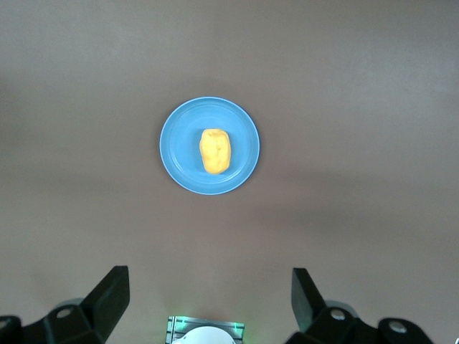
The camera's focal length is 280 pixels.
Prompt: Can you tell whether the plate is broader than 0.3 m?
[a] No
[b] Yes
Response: a

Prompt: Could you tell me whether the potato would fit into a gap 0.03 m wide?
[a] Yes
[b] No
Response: b

